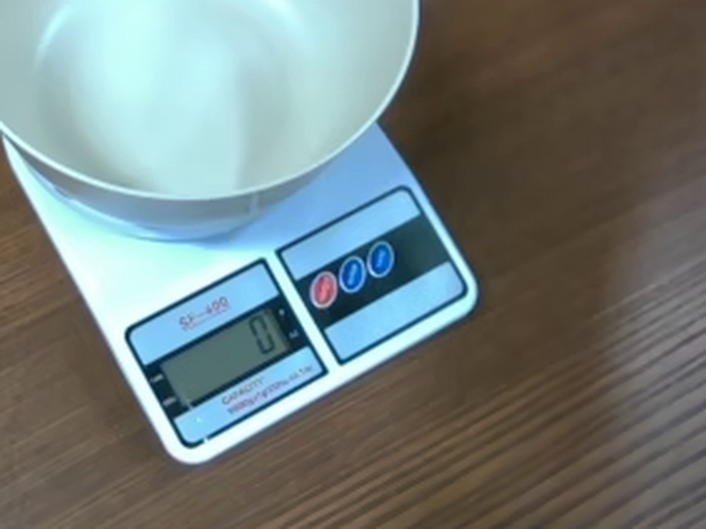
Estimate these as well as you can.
[request] camera to the spot at pixel (x=547, y=26) distance pls
[m]
[reply] 0.444m.
[request] What's the as-the-crow-flies distance from the spot at pixel (x=133, y=415) to the spot at pixel (x=293, y=150)? [m]
[reply] 0.129m.
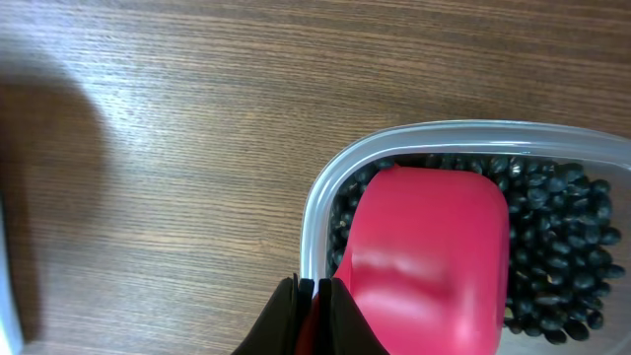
[request] camera to the spot at pixel (x=588, y=77) distance pls
[m]
[reply] 0.185m.
[request] What's the as-the-crow-flies distance from the spot at pixel (x=19, y=155) to the spot at pixel (x=140, y=82)? [m]
[reply] 0.098m.
